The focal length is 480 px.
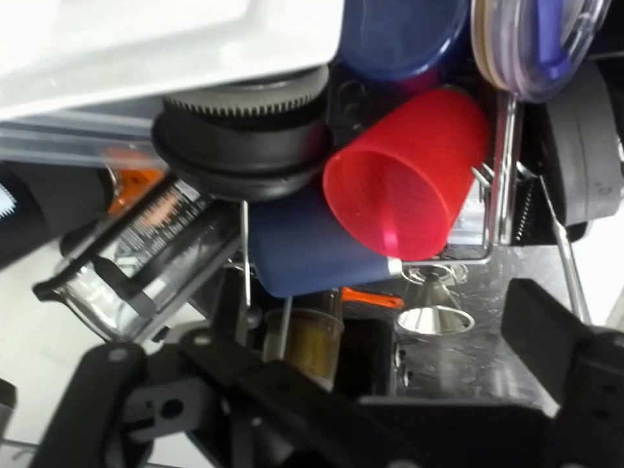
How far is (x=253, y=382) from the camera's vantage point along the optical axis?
9.1 cm

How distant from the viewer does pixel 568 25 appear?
7.89 inches

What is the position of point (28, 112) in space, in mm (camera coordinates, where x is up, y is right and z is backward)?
(46, -106, -174)

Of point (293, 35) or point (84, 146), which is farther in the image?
point (84, 146)

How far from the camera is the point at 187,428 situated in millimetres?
114

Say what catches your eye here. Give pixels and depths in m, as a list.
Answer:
- thin metal utensil (245, 253): 0.326 m

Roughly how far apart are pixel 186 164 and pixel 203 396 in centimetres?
15.9

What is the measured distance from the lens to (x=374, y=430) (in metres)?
0.076

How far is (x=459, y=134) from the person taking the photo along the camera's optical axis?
264 mm

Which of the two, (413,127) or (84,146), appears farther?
(84,146)

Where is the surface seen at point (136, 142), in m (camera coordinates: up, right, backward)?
(0.077, -0.148, -0.394)

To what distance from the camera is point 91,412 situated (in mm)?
86

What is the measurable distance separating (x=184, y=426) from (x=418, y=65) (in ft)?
0.548

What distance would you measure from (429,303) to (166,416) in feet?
2.002

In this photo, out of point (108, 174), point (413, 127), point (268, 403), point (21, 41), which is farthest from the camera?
point (108, 174)

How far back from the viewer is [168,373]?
109mm

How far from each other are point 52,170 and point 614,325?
876 mm

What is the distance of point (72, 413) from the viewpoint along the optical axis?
8.6cm
